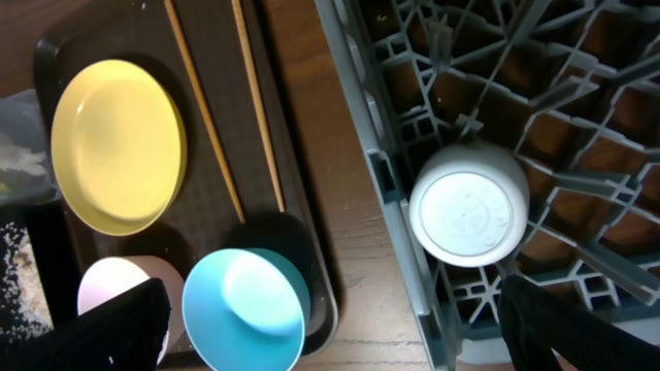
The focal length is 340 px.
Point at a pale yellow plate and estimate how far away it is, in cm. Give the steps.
Pixel: (118, 128)
Opposite edges: (118, 60), (118, 234)
Apparent size = 234 - 60 = 174 px
Actual size ≈ 18.4 cm
Distance from the camera = focal length · actual size / apparent size = 340 · 18.4 / 174 = 36.0 cm
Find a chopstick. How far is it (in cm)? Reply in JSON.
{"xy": [182, 44], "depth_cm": 33.1}
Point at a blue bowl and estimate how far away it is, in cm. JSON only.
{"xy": [245, 294], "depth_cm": 32.8}
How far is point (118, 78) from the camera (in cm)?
35.3
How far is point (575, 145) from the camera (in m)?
0.232
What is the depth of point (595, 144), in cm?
23.2
